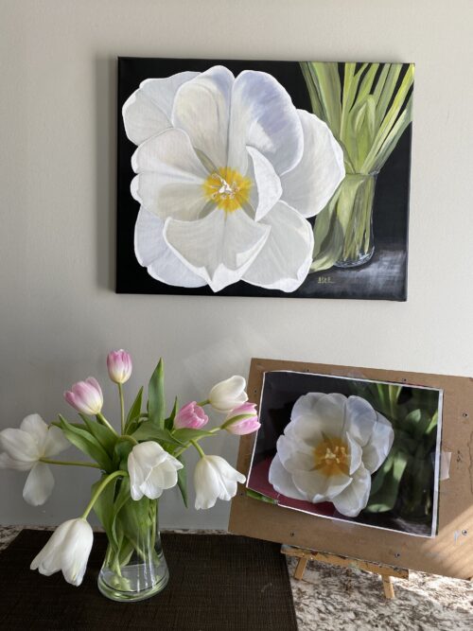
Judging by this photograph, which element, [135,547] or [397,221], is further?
[397,221]

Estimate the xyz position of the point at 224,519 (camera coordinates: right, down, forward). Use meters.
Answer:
(-0.02, 0.43, 1.22)

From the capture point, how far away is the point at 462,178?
116 cm

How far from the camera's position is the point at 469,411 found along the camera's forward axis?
1.02 m

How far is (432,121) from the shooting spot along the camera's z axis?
3.76 feet

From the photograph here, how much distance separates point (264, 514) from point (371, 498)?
0.20 metres

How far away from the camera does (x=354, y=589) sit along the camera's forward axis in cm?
102

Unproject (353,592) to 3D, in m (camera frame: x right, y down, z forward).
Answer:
(0.20, 0.48, 1.01)

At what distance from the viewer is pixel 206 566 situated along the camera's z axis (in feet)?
3.46

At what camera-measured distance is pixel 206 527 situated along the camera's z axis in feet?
4.01

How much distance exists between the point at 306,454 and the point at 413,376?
0.80 ft

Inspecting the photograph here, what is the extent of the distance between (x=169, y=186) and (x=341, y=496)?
671 mm

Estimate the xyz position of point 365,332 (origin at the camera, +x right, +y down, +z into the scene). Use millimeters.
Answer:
(265, 35, 1189)

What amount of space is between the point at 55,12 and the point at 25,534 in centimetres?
104

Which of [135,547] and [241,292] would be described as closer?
[135,547]

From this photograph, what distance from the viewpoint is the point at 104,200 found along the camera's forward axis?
46.3 inches

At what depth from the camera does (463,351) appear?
46.8 inches

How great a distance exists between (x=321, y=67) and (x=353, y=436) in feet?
2.32

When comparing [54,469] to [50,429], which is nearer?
[50,429]

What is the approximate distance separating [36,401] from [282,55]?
0.86m

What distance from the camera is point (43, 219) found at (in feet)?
3.88
